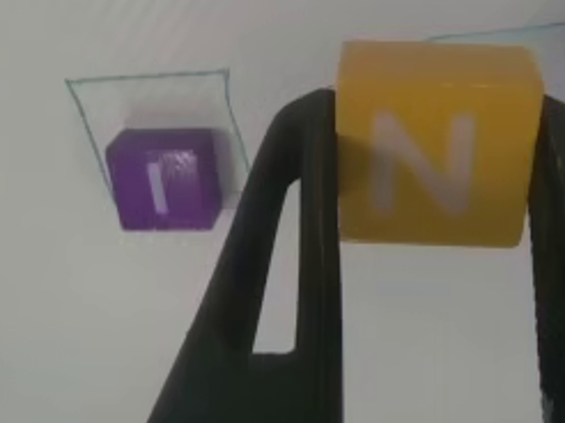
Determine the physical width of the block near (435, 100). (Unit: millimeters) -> 30
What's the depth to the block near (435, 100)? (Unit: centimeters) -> 11.1
